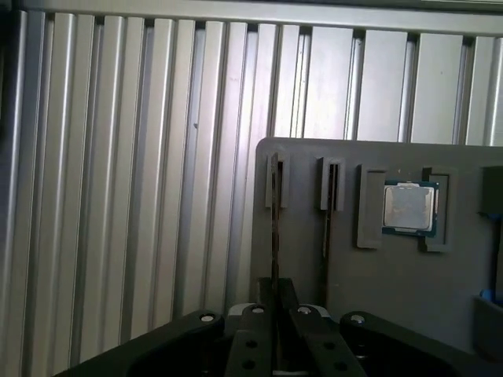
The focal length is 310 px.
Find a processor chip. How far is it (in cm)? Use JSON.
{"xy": [409, 214], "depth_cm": 21.1}
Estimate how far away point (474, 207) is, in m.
0.216
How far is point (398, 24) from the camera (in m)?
0.225
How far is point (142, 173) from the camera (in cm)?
23.7
